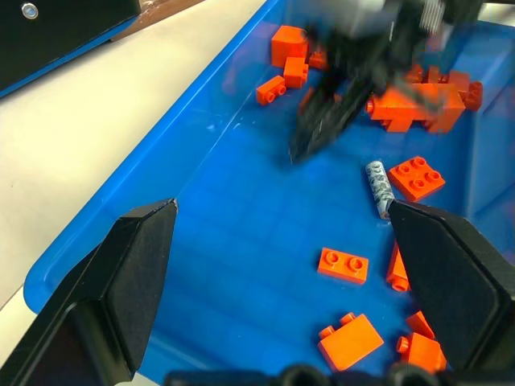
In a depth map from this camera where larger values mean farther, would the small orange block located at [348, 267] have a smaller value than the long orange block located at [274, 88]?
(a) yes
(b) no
a
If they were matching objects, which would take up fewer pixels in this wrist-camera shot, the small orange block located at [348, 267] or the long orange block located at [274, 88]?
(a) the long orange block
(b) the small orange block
a
